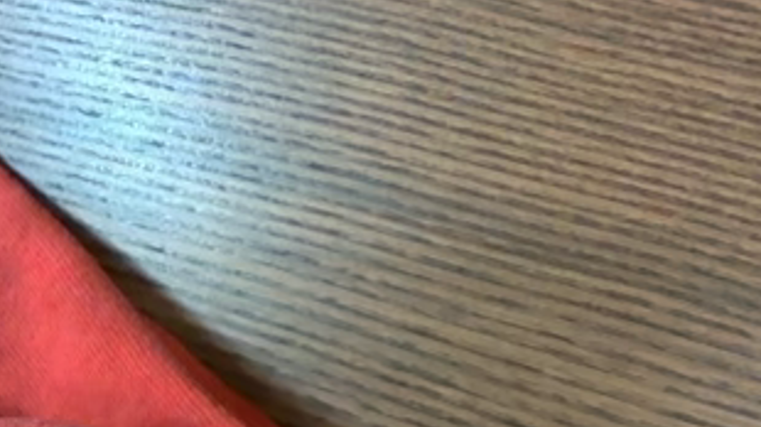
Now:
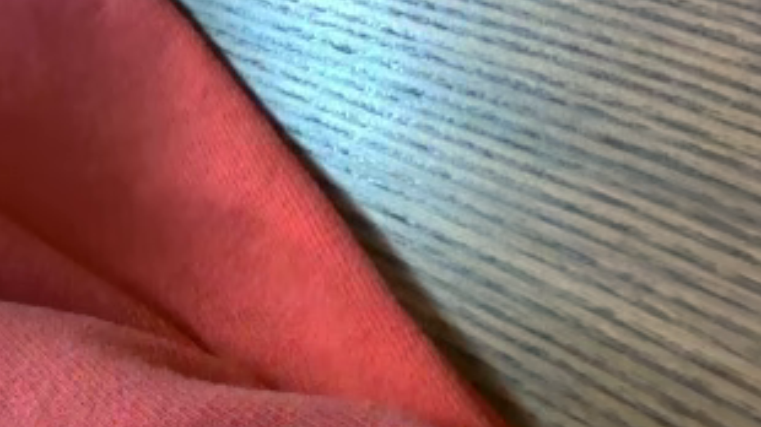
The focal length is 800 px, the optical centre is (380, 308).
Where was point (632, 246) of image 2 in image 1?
[345, 247]
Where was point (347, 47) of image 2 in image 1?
[94, 112]
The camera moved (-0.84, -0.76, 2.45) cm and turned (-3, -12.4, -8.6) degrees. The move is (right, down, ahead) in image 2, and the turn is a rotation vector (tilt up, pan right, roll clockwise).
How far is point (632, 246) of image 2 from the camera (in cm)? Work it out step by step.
In image 1: (345, 247)
Lens distortion: small
Corrected for the turn = (345, 247) rotated by (3, 12.4, 8.6) degrees = (532, 212)
Parallax in x = 532 - 632 = -100 px
Pixels from centre = 532 - 380 = 152 px
Depth = (focal length · move right - pixels from centre · move ahead) / parallax = (800 · (-0.84) - 152 · 2.45) / (-100) = (-672 - 372.4) / (-100) = -1044.4 / (-100) = 10.4 cm
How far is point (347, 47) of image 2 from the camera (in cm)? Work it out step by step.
In image 1: (94, 112)
Lens distortion: small
Corrected for the turn = (94, 112) rotated by (3, 12.4, 8.6) degrees = (308, 51)
Parallax in x = 308 - 347 = -39 px
Pixels from centre = 308 - 380 = -72 px
Depth = (focal length · move right - pixels from centre · move ahead) / parallax = (800 · (-0.84) - (-72) · 2.45) / (-39) = (-672 - (-176.4)) / (-39) = -495.6 / (-39) = 12.7 cm
